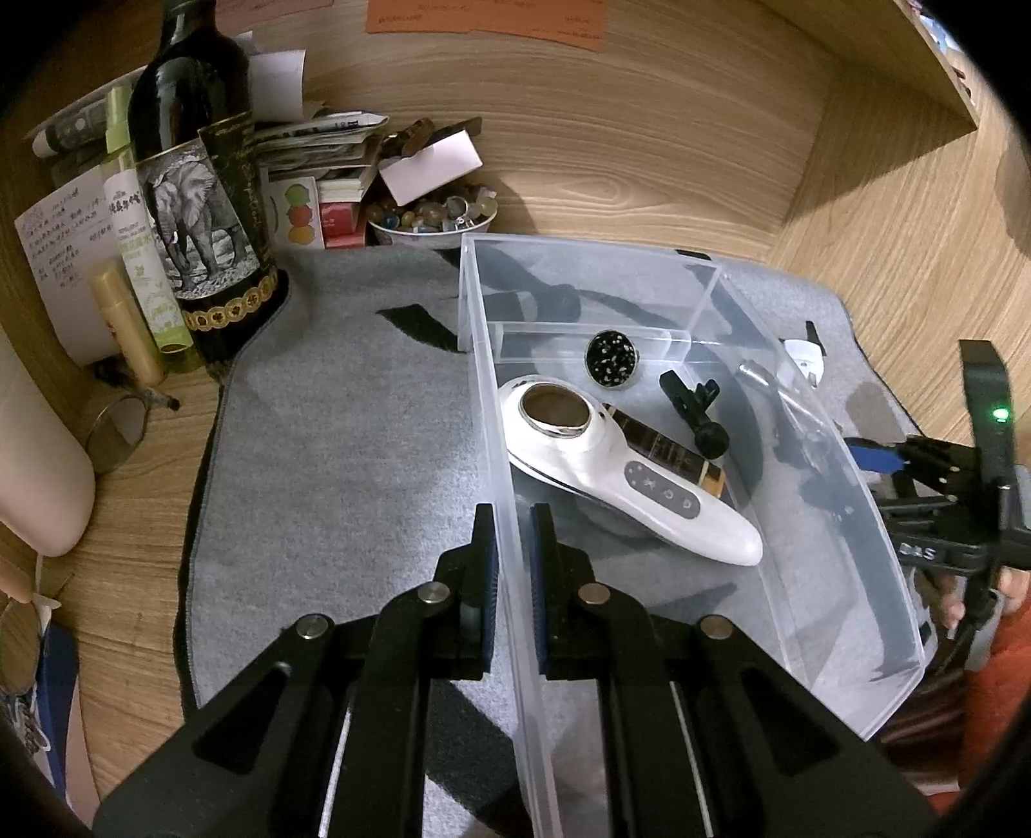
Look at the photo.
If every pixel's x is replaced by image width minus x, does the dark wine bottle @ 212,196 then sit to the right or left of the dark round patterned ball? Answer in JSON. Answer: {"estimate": "right"}
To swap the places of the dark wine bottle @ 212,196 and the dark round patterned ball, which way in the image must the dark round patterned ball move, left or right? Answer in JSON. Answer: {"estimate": "left"}
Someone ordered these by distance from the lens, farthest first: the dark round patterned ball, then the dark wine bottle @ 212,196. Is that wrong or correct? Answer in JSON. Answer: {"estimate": "correct"}
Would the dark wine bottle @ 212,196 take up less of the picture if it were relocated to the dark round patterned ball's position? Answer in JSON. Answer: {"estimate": "yes"}
